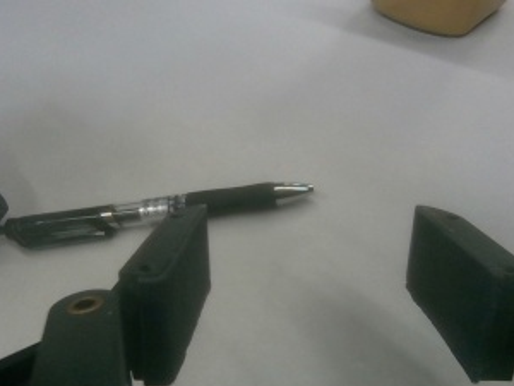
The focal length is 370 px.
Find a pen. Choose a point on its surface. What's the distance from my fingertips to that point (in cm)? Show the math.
Where the fingertips would meet: pixel (306, 227), depth ≈ 11.2 cm
Pen: pixel (91, 223), depth ≈ 16.2 cm
Ahead = object depth - fingertip depth = 16.2 - 11.2 = 5.0 cm
Right of the fingertips ≈ -9.0 cm
Down from the fingertips ≈ 0.1 cm
Straight-line distance = √(ahead² + right² + down²) = √(5.0² + (-9.0)² + 0.1²) = 10.3 cm
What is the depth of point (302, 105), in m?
0.202
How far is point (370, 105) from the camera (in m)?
0.195
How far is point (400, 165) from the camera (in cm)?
16.8
